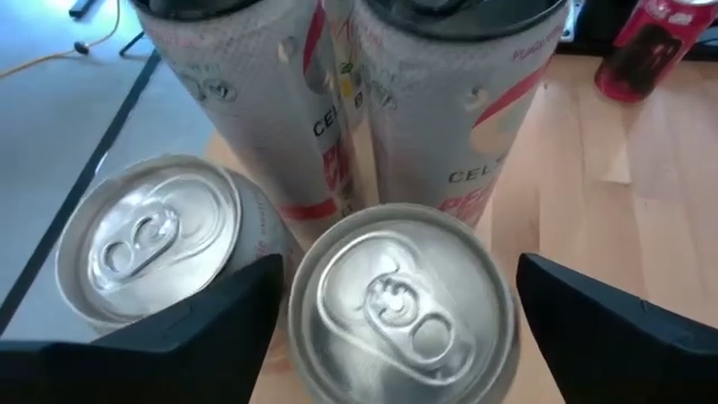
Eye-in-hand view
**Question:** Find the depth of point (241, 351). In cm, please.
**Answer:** Around 8.1 centimeters.

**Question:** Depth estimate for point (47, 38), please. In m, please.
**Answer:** It's about 1.964 meters away.

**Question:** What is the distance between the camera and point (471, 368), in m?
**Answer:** That's 0.084 meters.

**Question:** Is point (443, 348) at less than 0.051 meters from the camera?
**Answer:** No

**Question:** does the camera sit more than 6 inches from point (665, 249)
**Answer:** Yes

